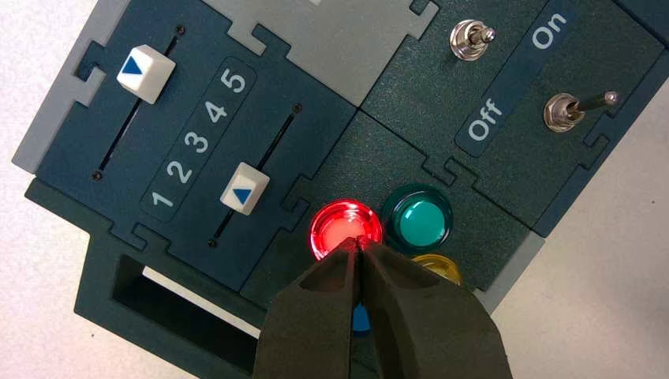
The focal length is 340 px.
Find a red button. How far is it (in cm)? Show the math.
Pixel: (345, 220)
Edges: (310, 236), (377, 215)
Size in the image = √((377 - 310)² + (236 - 215)²) = 70 px
Physical size ≈ 3.1 cm
Depth = focal length · physical size / size in the image = 340 · 3.1 / 70 = 15.1 cm
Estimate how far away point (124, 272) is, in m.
0.158
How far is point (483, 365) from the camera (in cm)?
6.9
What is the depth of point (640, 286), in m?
0.268
